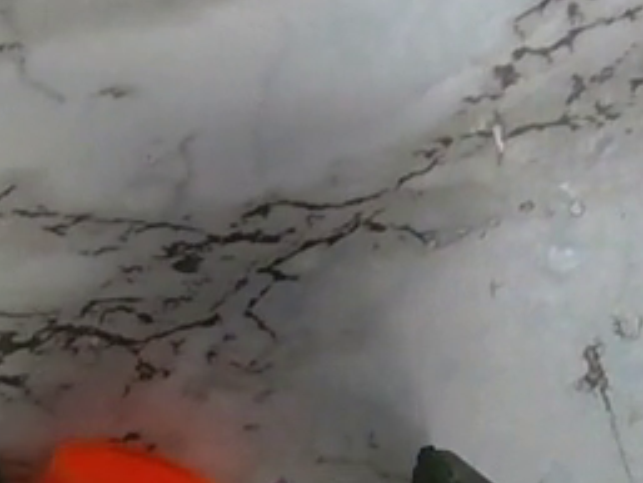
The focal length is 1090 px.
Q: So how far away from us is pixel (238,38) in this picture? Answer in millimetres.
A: 127
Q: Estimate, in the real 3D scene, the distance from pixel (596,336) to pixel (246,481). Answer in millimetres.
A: 52
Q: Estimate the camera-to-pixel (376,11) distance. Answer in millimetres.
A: 128
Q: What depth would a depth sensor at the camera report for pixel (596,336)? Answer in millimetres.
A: 146
